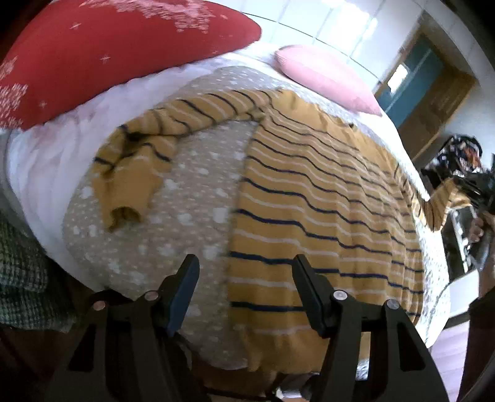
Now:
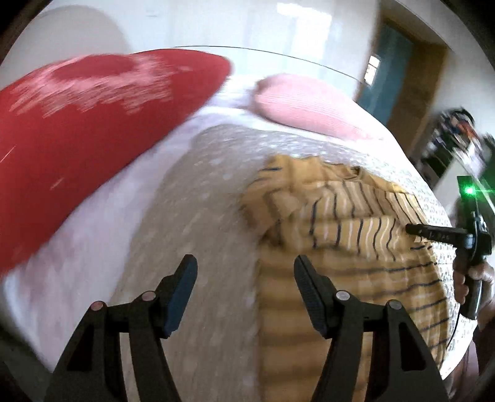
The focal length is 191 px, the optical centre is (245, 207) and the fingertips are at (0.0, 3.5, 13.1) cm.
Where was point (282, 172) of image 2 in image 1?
[287, 101]
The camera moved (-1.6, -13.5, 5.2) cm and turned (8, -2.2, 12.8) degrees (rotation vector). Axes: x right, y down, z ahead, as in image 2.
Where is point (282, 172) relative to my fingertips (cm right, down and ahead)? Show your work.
Match in image 1: (287, 101)
Lens distortion: too large to triangulate
Estimated depth: about 33.5 cm
Right of the camera: about 6.8 cm
Down from the camera: about -6.4 cm
From the fingertips = (right, down, depth) - fingertips = (6.8, -6.4, 33.5) - (0.0, 3.5, 13.1) = (6.8, -9.9, 20.4) cm
Between the fingers? no
